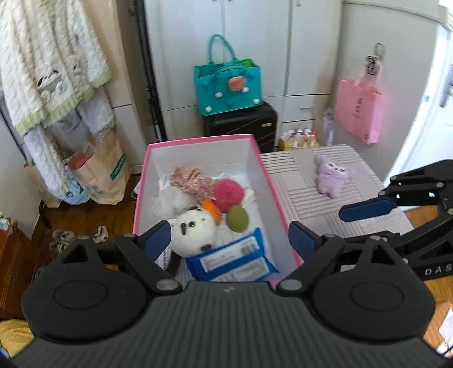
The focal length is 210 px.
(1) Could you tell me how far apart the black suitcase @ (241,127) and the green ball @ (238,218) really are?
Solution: The straight-line distance between the black suitcase @ (241,127) and the green ball @ (238,218) is 67 cm.
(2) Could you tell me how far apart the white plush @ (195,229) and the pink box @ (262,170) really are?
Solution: The straight-line distance between the white plush @ (195,229) and the pink box @ (262,170) is 14 cm.
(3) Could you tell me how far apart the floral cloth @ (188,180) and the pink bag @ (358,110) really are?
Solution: The straight-line distance between the floral cloth @ (188,180) and the pink bag @ (358,110) is 95 cm.
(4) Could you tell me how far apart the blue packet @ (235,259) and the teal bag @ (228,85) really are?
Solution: The straight-line distance between the blue packet @ (235,259) and the teal bag @ (228,85) is 75 cm.
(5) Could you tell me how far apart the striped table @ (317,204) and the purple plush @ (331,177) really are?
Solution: The straight-line distance between the striped table @ (317,204) and the purple plush @ (331,177) is 7 cm.
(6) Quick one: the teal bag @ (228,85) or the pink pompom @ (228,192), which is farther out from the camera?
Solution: For the pink pompom @ (228,192) versus the teal bag @ (228,85), the deeper object is the teal bag.
